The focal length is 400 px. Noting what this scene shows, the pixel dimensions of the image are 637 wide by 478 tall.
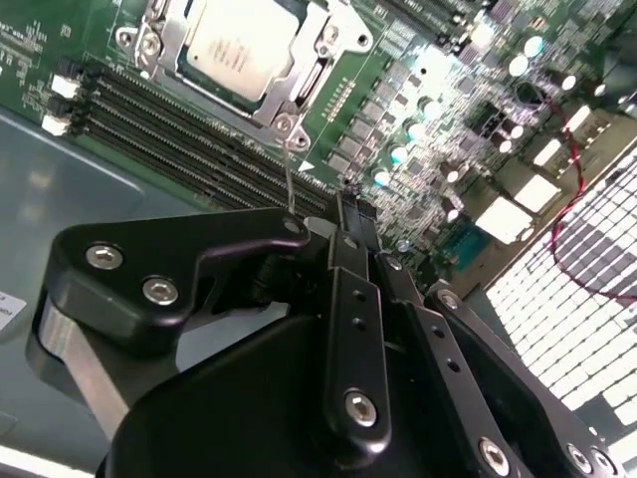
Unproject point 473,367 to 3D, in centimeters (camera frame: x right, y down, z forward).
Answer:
(4.2, 3.5, 10.4)

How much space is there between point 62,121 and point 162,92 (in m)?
0.05

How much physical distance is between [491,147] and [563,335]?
0.323 ft

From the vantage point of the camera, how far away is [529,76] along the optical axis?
0.605 ft

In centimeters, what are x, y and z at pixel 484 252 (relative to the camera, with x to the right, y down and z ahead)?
(9.1, 0.9, 21.4)

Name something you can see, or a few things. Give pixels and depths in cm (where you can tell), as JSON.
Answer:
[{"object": "cpu cover", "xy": [300, 91], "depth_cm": 18.6}, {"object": "thin wire locking lever", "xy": [289, 169]}]

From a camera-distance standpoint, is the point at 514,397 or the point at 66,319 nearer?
the point at 66,319

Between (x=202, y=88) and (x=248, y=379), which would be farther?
(x=202, y=88)

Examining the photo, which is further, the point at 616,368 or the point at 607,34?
the point at 607,34

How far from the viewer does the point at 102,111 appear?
194 millimetres

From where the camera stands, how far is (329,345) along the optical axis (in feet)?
0.25

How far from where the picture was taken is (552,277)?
0.17 meters

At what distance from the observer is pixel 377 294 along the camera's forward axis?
0.10 metres

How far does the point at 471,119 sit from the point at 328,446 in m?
0.18

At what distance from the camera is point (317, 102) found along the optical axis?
193mm

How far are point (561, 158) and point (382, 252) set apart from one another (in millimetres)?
119

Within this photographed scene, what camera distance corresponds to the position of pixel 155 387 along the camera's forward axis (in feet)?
0.21

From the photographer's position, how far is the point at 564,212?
177 millimetres
